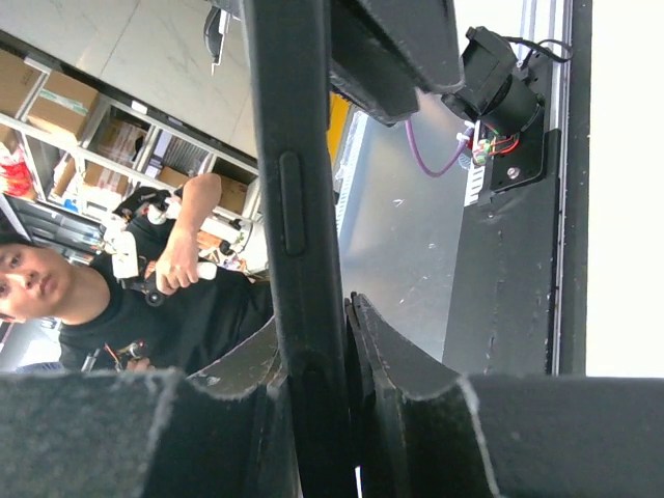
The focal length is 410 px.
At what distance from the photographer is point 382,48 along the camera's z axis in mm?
138

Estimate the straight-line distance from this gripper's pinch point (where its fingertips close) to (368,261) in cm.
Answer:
54.1

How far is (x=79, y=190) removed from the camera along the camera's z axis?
2.30m

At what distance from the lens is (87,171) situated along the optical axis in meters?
2.23

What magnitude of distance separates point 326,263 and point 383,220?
633mm

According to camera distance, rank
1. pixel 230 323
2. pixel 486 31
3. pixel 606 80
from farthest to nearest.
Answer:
1. pixel 230 323
2. pixel 606 80
3. pixel 486 31

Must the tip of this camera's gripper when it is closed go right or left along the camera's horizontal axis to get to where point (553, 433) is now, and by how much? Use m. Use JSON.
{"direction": "right", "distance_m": 0.018}

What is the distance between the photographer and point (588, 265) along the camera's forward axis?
0.37 m

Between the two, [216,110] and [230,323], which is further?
[216,110]

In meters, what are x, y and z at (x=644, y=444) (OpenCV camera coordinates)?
(0.023, 0.015, 0.030)

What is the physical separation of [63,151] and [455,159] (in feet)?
8.39

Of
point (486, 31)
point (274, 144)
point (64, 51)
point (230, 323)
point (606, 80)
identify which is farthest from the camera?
point (64, 51)

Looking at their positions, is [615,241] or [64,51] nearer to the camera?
[615,241]

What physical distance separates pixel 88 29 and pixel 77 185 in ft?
2.74

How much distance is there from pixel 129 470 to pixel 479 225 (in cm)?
51.0

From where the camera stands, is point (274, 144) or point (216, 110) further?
point (216, 110)

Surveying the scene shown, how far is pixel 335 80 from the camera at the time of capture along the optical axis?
0.460 ft

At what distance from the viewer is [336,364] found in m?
0.08

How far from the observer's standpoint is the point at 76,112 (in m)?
2.06

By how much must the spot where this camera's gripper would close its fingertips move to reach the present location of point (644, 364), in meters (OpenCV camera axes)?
(0.238, 0.068, 0.154)

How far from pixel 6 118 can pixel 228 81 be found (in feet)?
3.71

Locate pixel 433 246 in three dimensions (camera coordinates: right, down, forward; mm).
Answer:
(138, -8, 560)

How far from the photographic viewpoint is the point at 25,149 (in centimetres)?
215.8

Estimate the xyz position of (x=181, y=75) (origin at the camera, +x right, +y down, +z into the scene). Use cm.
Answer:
(-86.7, -100.4, 227.6)

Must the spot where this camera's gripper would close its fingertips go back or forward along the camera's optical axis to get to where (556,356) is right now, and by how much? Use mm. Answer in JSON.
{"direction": "forward", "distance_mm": 217}

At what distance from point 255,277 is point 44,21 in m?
1.91

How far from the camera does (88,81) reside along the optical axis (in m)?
2.14
